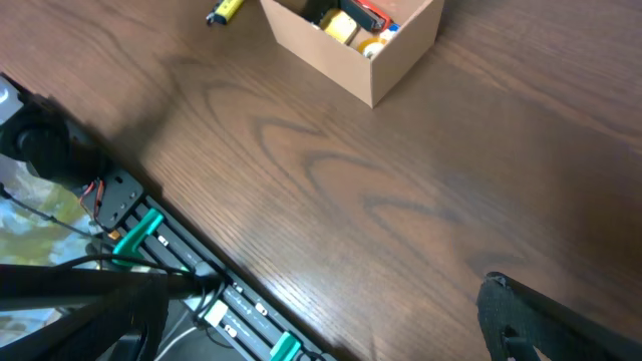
Q: How much distance separates the camera from the spot at 109,137?
A: 19.7 inches
Q: What is the depth value of the spot at 255,292?
A: 14.7 inches
Q: How much distance separates the camera from the spot at 603,94?
A: 15.5 inches
Q: Depth-wise, the spot at 157,229 or the spot at 71,328: which comes first?
A: the spot at 71,328
Q: is the spot at 226,203 further away than 22 inches from cam
A: no
Q: how far is the spot at 71,328 from the spot at 76,238 in real life
A: 18.3 inches
Q: How far does the spot at 76,238 lie from the point of view of this shot?
A: 17.1 inches
